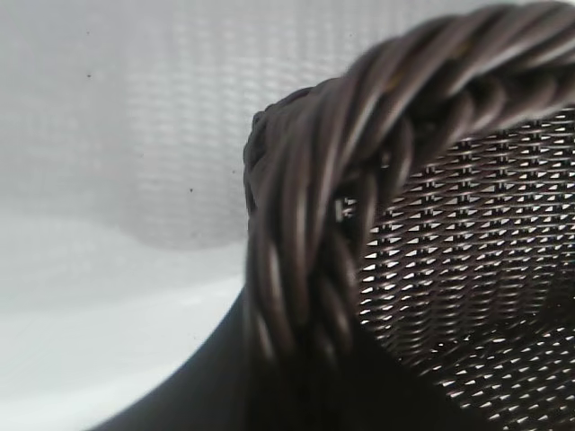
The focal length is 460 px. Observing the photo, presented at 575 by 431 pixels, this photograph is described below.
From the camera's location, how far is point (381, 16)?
9.91 inches

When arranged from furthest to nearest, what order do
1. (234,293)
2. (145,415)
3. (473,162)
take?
(234,293) → (473,162) → (145,415)

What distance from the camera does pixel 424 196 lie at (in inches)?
7.92

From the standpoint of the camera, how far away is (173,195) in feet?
0.782

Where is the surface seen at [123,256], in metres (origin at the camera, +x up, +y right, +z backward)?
(-0.027, -0.087, -0.239)

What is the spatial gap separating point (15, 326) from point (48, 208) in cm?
6.4

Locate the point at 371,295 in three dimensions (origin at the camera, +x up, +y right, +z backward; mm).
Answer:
(-41, 35, -207)

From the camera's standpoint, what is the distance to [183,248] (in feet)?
0.823

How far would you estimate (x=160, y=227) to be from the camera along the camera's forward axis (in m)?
0.241

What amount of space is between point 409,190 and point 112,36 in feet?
0.476

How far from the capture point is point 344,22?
0.245m

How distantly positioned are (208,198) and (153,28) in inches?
3.42

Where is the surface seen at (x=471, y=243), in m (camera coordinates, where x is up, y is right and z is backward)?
(-0.019, 0.082, -0.215)

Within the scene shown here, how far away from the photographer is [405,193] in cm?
19.9

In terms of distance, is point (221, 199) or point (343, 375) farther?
point (221, 199)

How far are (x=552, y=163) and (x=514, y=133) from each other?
28 mm

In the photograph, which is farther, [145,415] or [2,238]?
[2,238]

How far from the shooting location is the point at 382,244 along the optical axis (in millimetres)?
201

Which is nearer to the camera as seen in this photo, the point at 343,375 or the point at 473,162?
the point at 343,375

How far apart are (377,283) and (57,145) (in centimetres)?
15.6

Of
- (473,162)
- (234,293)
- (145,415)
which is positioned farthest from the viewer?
(234,293)

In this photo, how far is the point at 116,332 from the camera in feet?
0.830

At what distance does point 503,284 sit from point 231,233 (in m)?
0.143
